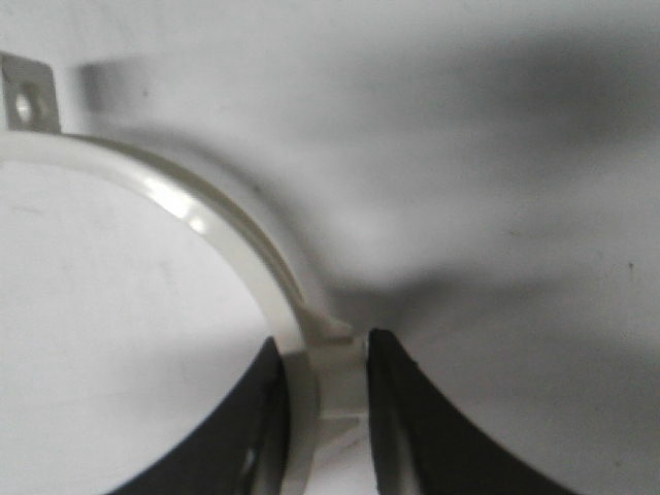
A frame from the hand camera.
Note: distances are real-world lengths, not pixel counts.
The estimated distance from the spot at x=303, y=166 to the spot at x=456, y=433 is 7.5 centimeters.
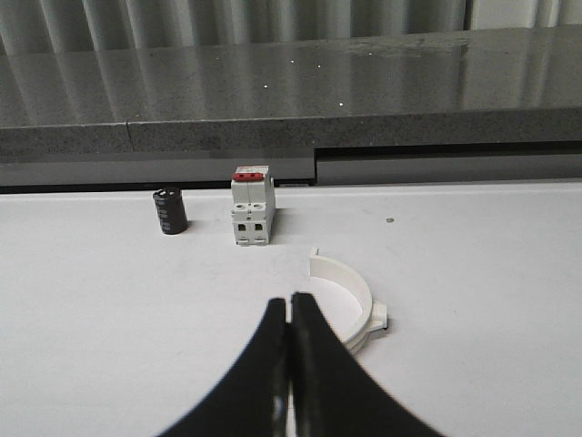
The estimated distance from the spot at x=539, y=387 to the spot at x=513, y=314 is 7.1 centimeters.
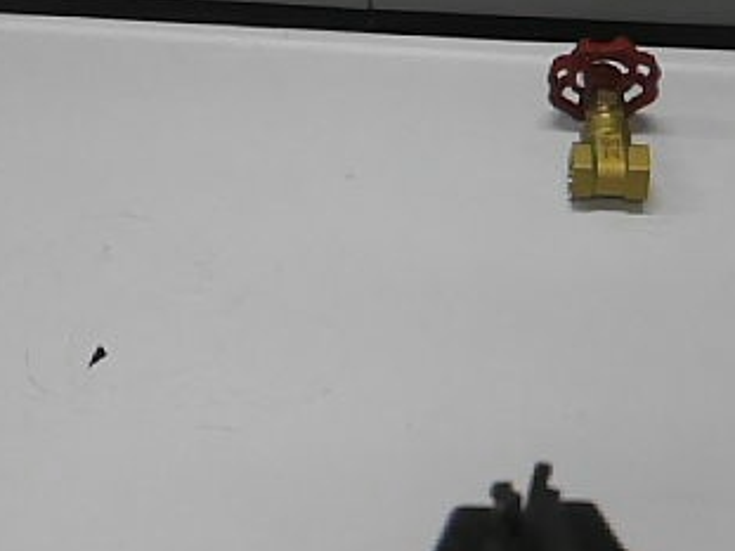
The estimated distance from the spot at x=324, y=429 to the spot at x=535, y=173 is 17.0 centimeters.
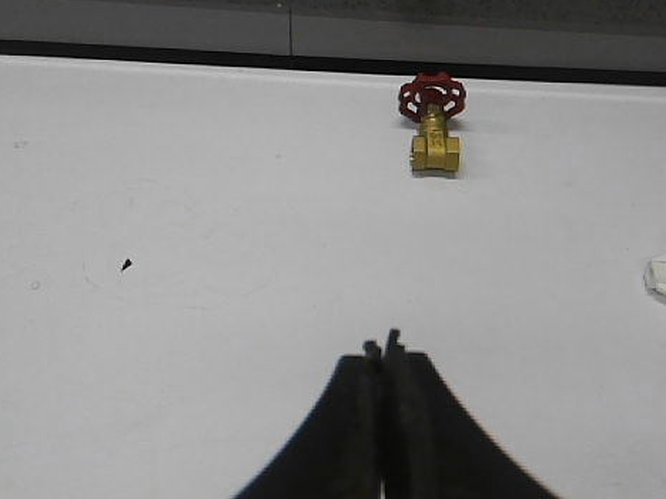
The estimated distance from the spot at x=323, y=181 to the spot at x=123, y=301 is 16.0 centimeters.
